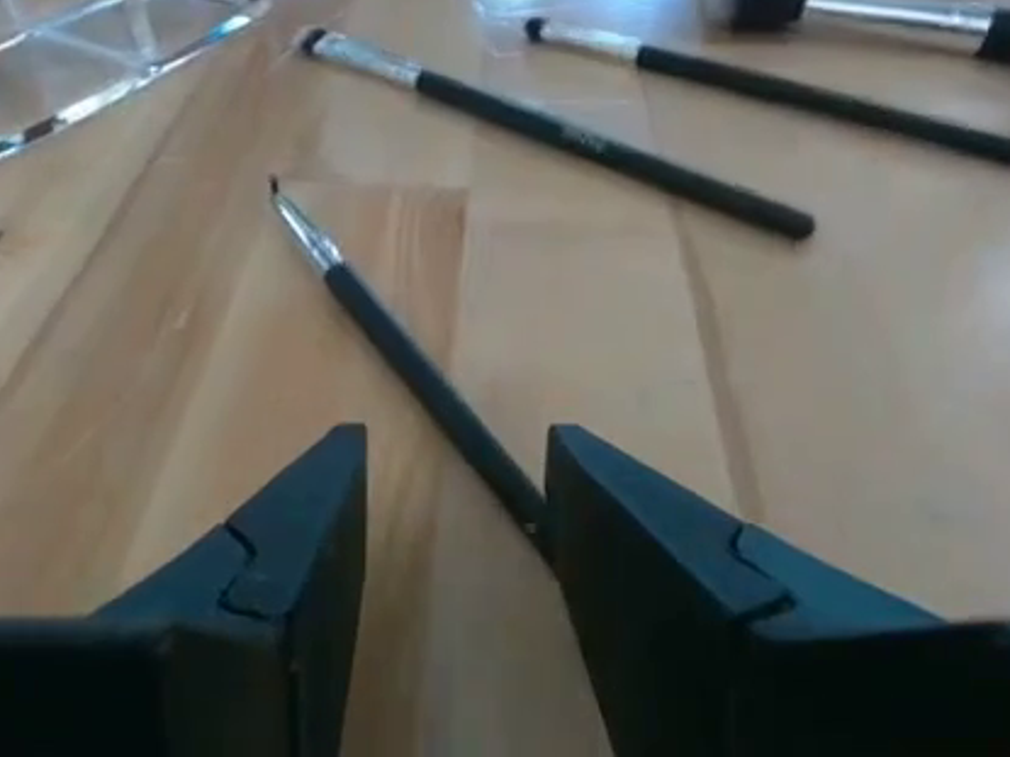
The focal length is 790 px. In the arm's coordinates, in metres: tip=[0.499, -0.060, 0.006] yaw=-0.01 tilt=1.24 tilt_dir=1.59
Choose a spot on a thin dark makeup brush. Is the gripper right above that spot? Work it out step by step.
Thin dark makeup brush: pixel (410, 368)
Going straight down, the gripper lands at: (464, 512)
Gap right in the picture ≈ -0.007 m
Gap up in the picture ≈ 0.028 m
Picture right, in the arm's axes = (cos(yaw), sin(yaw)) = (cos(-0.01), sin(-0.01)) = (1.000, -0.010)
Picture up, in the arm's axes = (-sin(yaw), cos(yaw)) = (0.010, 1.000)
Move = gap right × picture right + gap up × picture up = -0.007 × (1.000, -0.010) + 0.028 × (0.010, 1.000) = (-0.007, 0.028) m
Goal = tip + move = (0.499, -0.060) + (-0.007, 0.028) = (0.492, -0.032) m
Length of the move = √((-0.007)² + 0.028²) = 0.029 m
Lined up (within 0.02 m)? 0.029 ≥ 0.02, so no
